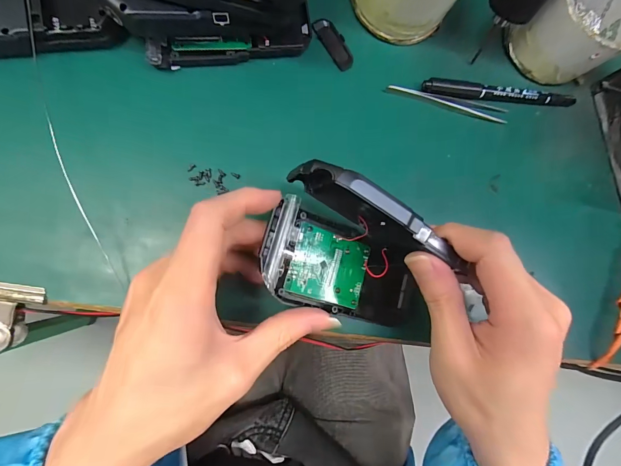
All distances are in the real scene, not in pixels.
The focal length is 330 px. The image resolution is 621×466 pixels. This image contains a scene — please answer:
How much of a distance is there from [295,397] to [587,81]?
435 mm

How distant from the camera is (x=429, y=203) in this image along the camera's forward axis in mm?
266

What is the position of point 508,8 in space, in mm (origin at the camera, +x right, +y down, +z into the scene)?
(138, -156, 229)

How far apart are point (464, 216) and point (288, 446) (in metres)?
0.29

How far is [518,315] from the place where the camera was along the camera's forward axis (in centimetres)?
16.1

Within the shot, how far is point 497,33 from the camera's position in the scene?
284mm

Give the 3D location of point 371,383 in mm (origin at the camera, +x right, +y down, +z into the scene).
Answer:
(70, 172, 377)

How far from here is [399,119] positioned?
10.49 inches

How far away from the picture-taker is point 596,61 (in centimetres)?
24.9

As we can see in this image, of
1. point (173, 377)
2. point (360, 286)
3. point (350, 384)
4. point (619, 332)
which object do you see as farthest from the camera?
point (350, 384)

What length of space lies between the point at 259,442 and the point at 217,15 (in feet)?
1.23

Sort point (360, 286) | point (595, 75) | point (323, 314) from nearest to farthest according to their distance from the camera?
1. point (323, 314)
2. point (360, 286)
3. point (595, 75)

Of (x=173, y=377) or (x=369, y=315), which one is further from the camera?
(x=369, y=315)

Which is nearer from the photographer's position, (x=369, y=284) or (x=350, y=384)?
(x=369, y=284)

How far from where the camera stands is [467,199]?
0.27m

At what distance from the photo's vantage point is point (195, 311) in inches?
5.85

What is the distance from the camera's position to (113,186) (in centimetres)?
22.3

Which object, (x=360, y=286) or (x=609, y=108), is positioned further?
(x=609, y=108)

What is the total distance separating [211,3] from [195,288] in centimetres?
17.4

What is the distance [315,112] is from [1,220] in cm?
27.3

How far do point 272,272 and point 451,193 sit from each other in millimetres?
165

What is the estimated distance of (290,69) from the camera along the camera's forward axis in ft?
0.85

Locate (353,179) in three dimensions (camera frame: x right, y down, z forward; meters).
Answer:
(0.022, -0.027, 0.165)
